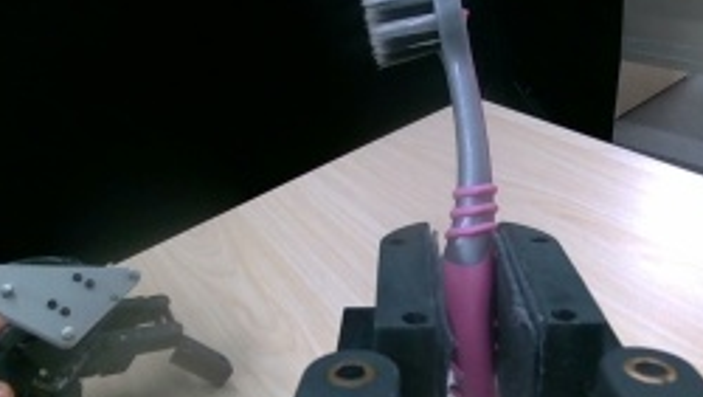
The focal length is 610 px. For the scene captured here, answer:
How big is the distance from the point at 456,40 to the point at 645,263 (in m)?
0.37

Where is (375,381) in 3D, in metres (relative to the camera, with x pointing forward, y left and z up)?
(0.068, -0.003, -0.021)

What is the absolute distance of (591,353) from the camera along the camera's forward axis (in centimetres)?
7.3

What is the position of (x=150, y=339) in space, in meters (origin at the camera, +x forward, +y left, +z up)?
(0.399, 0.128, -0.091)

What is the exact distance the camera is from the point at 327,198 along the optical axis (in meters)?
0.61

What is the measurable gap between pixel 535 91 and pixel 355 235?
98.4cm

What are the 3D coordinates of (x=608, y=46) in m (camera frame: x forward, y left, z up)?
(1.366, -0.588, 0.347)

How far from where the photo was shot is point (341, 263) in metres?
0.51

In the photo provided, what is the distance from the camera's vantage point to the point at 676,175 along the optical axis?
1.604 feet

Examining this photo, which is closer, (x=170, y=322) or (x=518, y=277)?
(x=518, y=277)

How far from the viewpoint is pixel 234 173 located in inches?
45.43

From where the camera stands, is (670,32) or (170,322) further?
(670,32)

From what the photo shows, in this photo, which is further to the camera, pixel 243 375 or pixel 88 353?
pixel 243 375

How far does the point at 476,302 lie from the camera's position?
0.10 meters

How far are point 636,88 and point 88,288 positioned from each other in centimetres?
211.1

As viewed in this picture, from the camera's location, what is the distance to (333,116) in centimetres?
120.0

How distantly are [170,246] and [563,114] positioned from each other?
3.608 feet

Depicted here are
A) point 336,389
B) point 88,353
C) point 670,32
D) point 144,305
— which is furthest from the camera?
point 670,32

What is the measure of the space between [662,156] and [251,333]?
1.70m

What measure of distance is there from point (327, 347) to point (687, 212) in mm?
290

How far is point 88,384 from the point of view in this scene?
1.503 ft

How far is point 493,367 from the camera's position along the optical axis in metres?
0.10

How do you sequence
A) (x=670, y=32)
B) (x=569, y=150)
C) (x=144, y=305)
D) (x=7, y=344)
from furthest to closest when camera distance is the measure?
1. (x=670, y=32)
2. (x=569, y=150)
3. (x=144, y=305)
4. (x=7, y=344)
